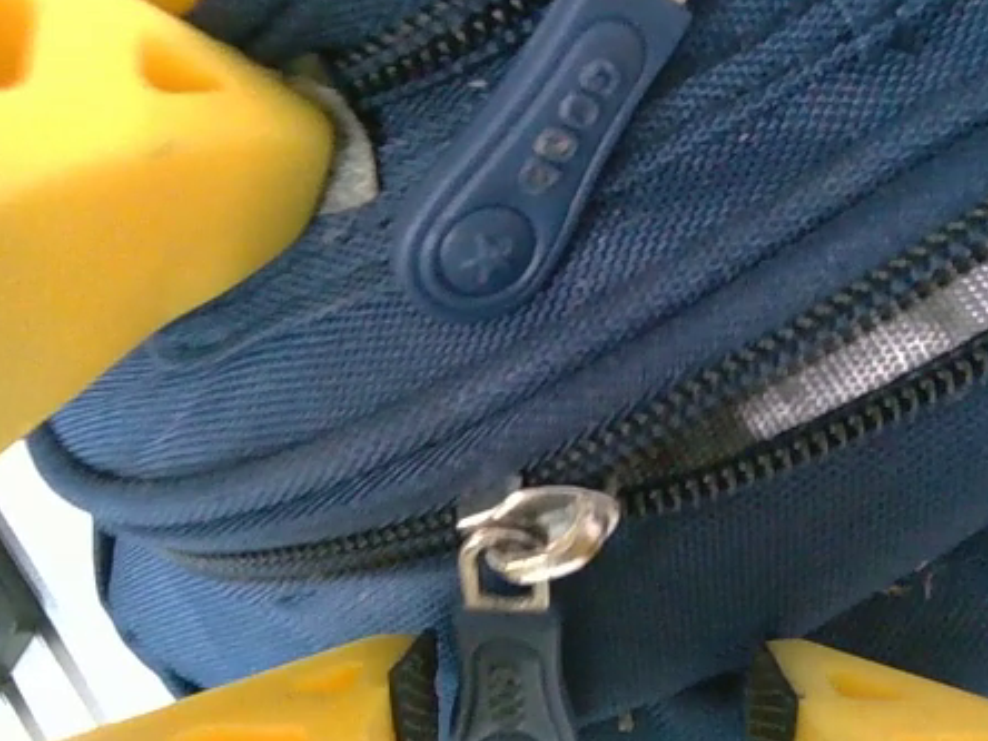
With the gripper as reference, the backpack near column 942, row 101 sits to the right.
